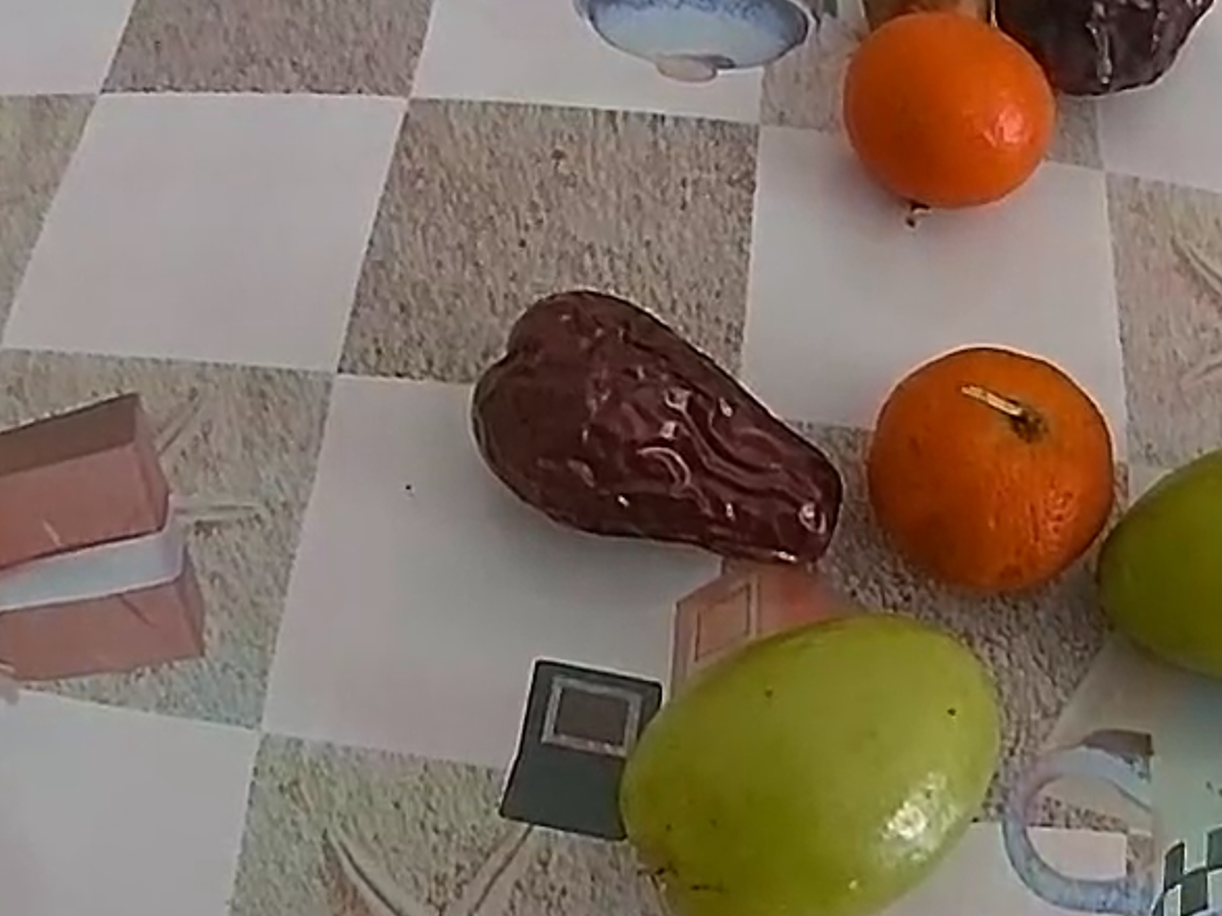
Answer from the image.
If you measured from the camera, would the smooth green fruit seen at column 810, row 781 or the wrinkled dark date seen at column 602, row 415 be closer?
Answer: The smooth green fruit.
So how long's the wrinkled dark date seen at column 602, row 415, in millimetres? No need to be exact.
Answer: 53mm.
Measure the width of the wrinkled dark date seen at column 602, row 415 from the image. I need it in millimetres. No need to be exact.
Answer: 28mm.
